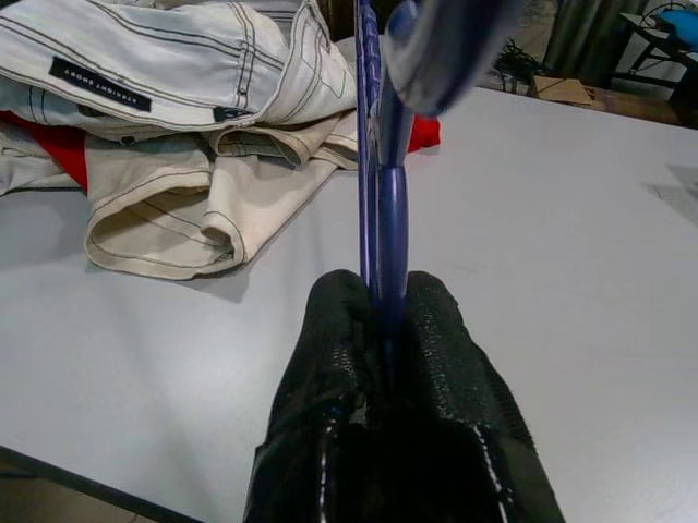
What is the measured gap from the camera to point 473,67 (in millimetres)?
59

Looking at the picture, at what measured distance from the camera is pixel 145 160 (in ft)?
1.00

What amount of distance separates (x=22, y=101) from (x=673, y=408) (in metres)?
0.43

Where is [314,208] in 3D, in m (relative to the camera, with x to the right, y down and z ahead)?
(-0.030, -0.040, 0.348)

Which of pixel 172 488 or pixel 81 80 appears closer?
pixel 172 488

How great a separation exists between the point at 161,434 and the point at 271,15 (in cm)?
40.8

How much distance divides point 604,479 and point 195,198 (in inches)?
11.49

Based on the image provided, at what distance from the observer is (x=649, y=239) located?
1.257 feet

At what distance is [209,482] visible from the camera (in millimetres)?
185

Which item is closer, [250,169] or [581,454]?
[581,454]

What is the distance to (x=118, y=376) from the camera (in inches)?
8.57

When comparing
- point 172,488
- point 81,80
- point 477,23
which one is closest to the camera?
point 477,23

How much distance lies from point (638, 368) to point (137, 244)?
316 millimetres

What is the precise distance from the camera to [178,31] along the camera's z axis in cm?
32.7

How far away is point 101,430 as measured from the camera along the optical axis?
0.20 m

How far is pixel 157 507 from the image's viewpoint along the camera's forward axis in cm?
17.8

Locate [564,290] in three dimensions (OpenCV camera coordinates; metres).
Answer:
(0.149, 0.021, 0.311)
